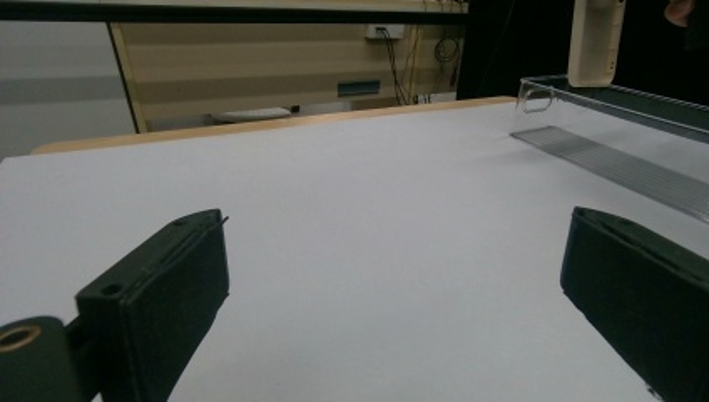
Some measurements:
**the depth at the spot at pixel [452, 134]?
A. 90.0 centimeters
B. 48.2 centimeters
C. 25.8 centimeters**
B

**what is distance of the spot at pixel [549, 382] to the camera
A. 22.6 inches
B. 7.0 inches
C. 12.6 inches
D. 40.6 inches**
B

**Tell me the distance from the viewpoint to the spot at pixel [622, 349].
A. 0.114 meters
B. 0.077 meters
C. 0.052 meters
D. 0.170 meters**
B

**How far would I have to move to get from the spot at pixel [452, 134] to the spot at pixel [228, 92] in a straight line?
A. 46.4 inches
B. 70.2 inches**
A

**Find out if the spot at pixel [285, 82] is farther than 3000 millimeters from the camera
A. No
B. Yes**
A

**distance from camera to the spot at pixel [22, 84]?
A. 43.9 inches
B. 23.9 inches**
A

